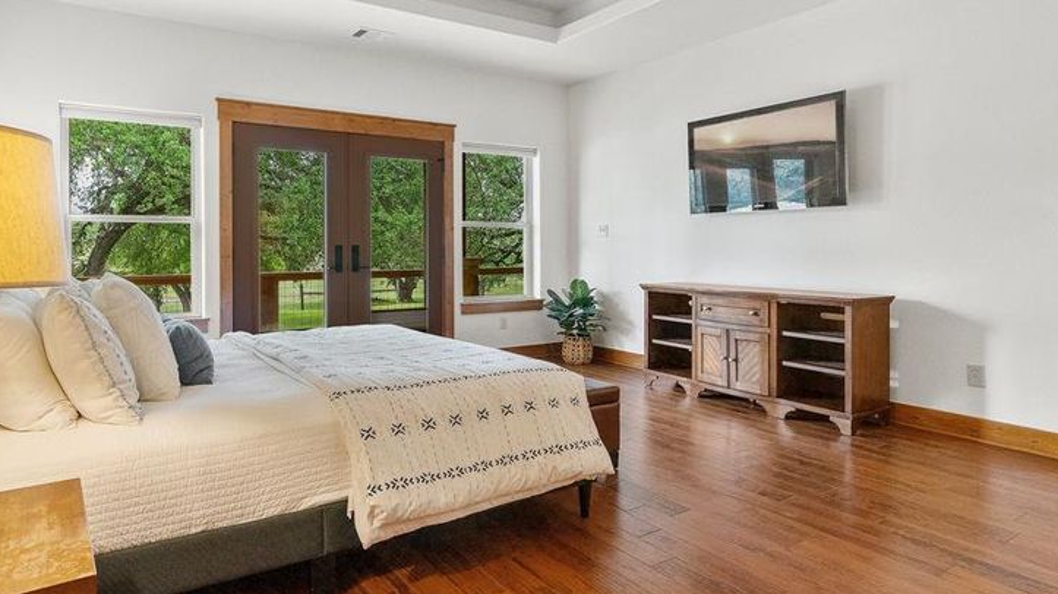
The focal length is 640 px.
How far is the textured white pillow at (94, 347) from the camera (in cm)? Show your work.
Endpoints: (53, 288), (120, 424)
Real size ≈ 42.2 cm
Size in the image = √((120 - 53)² + (424 - 288)²) = 152 px
Depth = focal length × real size / size in the image = 640 × 42.2 / 152 = 177.7 cm
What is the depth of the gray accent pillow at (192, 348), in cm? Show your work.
Endpoints: (182, 319), (200, 385)
Real size ≈ 25.3 cm
Size in the image = √((200 - 182)² + (385 - 319)²) = 68 px
Depth = focal length × real size / size in the image = 640 × 25.3 / 68 = 238.1 cm
